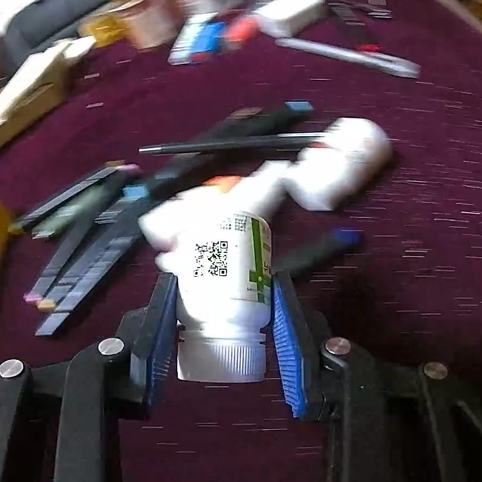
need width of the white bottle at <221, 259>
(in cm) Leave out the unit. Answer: 3.0
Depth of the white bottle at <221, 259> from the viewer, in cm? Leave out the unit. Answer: 11.0
